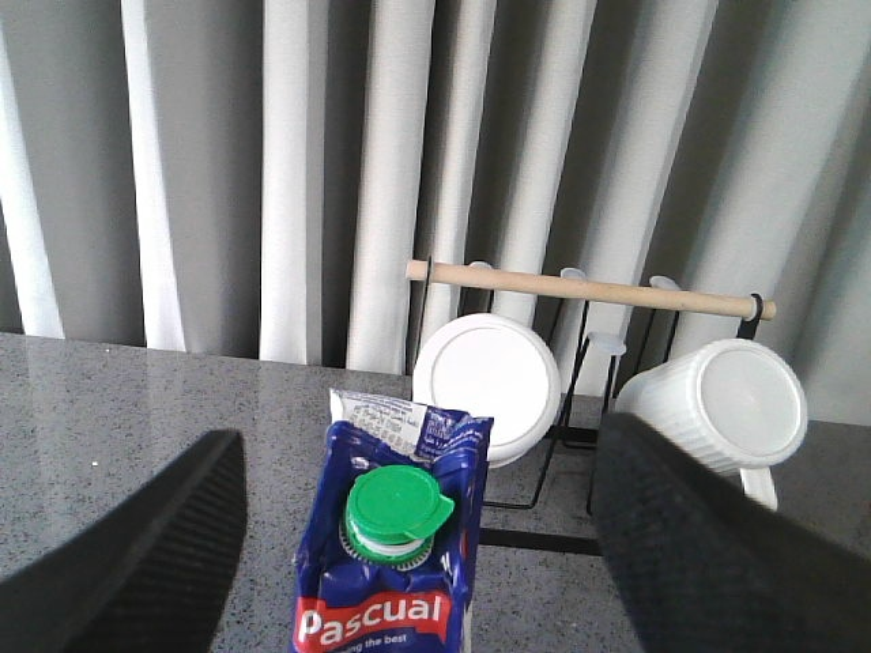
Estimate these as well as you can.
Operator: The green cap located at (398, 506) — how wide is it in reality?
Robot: roughly 3.4 cm
